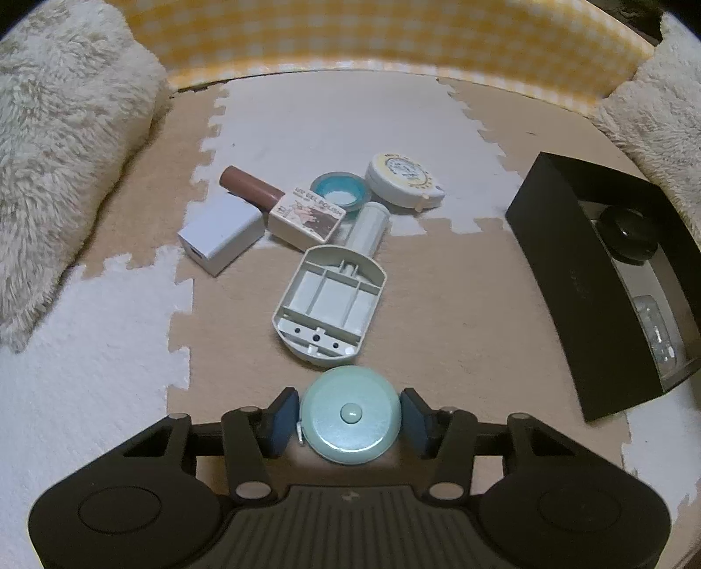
<question>camera to the yellow checked wall at (373, 39) distance pls
In cm, please.</question>
<answer>30.6 cm.</answer>
<question>camera to the cream round case at (403, 179) distance pls
In cm, please.</question>
<answer>21.1 cm.</answer>
<question>camera to the round mint-green tape measure at (350, 414) distance pls
In cm, please.</question>
<answer>13.7 cm.</answer>
<question>camera to the nail polish box at (306, 216) distance pls
In cm, please.</question>
<answer>19.1 cm.</answer>
<question>camera to the white charger block at (218, 238) distance pls
In cm, please.</question>
<answer>18.2 cm.</answer>
<question>camera to the teal dish at (341, 191) distance pls
In cm, please.</question>
<answer>22.5 cm.</answer>
